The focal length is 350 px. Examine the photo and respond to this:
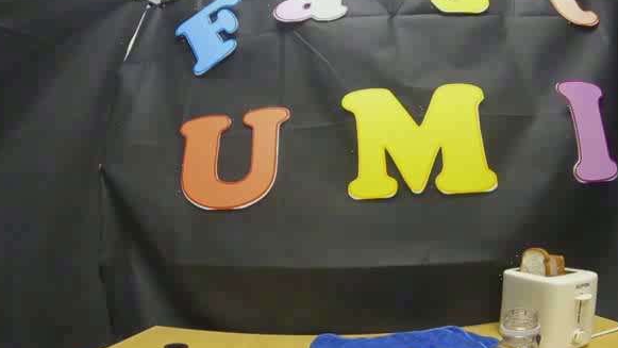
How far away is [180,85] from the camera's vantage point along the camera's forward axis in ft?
3.324

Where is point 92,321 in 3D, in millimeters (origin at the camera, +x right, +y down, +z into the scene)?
(-635, 456, 745)

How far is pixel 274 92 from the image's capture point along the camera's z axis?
3.005ft

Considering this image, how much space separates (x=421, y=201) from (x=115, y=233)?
33.19 inches

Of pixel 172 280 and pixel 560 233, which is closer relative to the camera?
pixel 560 233

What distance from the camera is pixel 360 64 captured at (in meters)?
0.855

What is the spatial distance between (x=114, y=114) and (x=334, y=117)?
718 millimetres

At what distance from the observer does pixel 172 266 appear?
2.655ft

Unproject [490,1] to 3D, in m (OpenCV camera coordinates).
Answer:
(0.528, -0.609, 0.787)

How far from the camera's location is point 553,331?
38.4 centimetres

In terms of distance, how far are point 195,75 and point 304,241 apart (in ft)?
2.293

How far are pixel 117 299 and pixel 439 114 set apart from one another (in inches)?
41.10

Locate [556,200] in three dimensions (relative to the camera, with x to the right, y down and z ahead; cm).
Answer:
(55.6, 4.5, 61.6)

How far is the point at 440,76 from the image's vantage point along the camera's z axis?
77.8 cm

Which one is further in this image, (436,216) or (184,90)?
(184,90)

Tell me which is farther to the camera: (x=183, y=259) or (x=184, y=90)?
(x=184, y=90)

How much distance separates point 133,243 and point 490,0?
1327 mm

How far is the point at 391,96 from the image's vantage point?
0.798 metres

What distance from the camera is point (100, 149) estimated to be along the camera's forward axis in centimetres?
92.7

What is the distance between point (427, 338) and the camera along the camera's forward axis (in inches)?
21.16

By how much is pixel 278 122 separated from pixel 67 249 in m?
0.712
